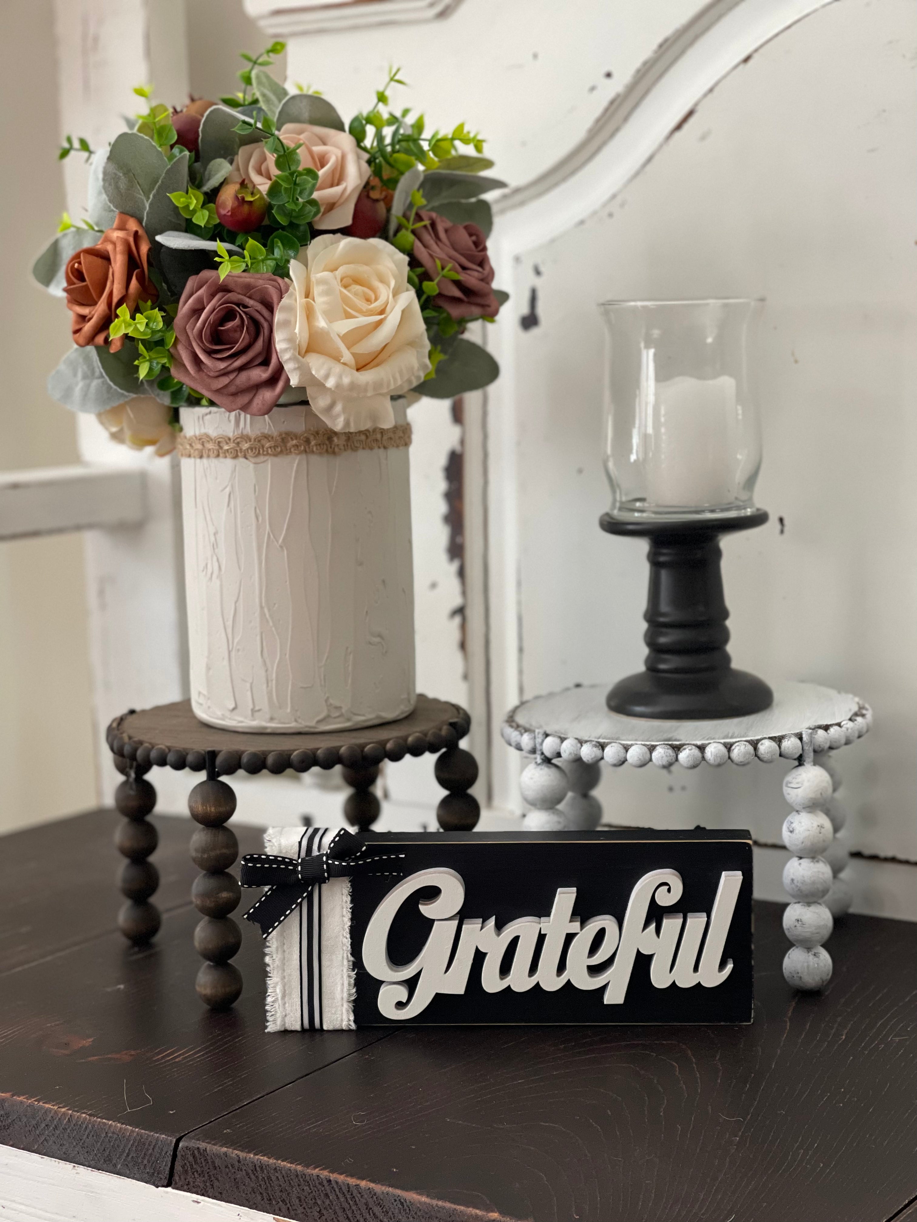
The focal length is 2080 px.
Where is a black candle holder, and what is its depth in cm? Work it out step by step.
Location: (687, 627)
Endpoints: (682, 519), (692, 720)
Size in the image = √((692 − 682)² + (720 − 519)²) = 201 px
Actual size ≈ 10.3 cm
Depth = focal length × actual size / size in the image = 2080 × 10.3 / 201 = 106.6 cm
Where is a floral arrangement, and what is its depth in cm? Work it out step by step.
Location: (272, 263)
Endpoints: (52, 292), (488, 230)
Size in the image = √((488 − 52)² + (292 − 230)²) = 440 px
Actual size ≈ 21.4 cm
Depth = focal length × actual size / size in the image = 2080 × 21.4 / 440 = 101.2 cm
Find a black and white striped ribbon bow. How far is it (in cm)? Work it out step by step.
Location: (304, 875)
Endpoints: (245, 914), (402, 853)
Size in the image = √((402 − 245)² + (914 − 853)²) = 168 px
Actual size ≈ 7.9 cm
Depth = focal length × actual size / size in the image = 2080 × 7.9 / 168 = 97.8 cm
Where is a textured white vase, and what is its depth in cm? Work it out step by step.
Location: (296, 581)
Endpoints: (274, 409), (316, 730)
Size in the image = √((316 − 274)² + (730 − 409)²) = 324 px
Actual size ≈ 16.2 cm
Depth = focal length × actual size / size in the image = 2080 × 16.2 / 324 = 104.0 cm
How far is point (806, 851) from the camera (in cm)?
100.4
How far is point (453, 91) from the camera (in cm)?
121.5
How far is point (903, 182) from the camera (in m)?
1.09
